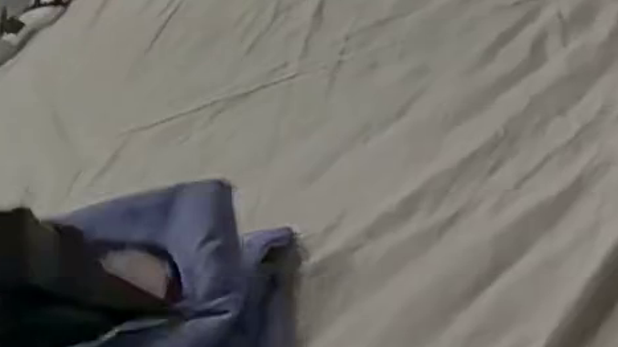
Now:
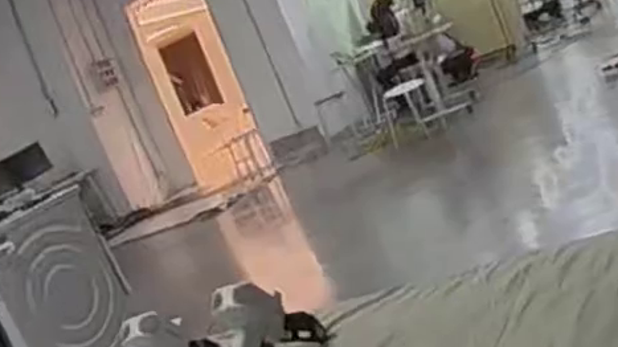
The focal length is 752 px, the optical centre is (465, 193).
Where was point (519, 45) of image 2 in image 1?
out of view
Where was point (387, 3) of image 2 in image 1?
out of view
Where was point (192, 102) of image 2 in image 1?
out of view
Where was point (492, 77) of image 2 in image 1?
out of view
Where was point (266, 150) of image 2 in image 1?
out of view
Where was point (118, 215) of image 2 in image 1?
out of view
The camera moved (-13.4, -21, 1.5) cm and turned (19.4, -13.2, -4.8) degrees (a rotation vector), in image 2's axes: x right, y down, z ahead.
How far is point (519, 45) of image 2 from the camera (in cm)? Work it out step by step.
In image 1: out of view, so can't triangulate
Estimated depth ≈ 737.4 cm
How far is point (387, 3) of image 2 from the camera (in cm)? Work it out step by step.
In image 1: out of view, so can't triangulate
Estimated depth ≈ 701.4 cm
